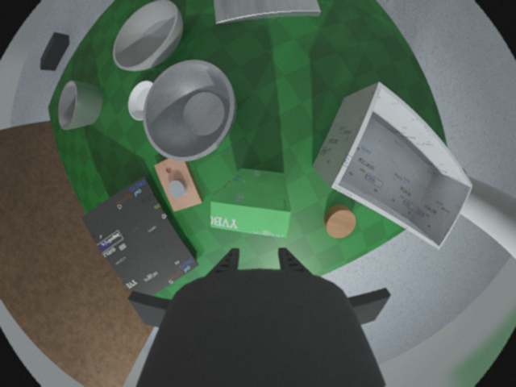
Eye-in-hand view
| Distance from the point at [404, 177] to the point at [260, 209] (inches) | 10 |
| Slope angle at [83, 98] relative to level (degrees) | 87 |
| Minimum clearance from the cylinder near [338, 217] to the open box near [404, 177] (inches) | 1 |
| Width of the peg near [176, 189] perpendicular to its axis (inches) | 1 |
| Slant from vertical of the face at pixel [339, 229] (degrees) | 90 |
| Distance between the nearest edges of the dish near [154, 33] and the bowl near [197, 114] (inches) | 2 |
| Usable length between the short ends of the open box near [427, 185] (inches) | 8 |
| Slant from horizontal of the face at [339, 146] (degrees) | 90 |
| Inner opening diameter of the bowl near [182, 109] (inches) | 4 |
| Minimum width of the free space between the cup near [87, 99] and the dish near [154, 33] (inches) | 3 |
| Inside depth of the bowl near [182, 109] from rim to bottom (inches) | 2 |
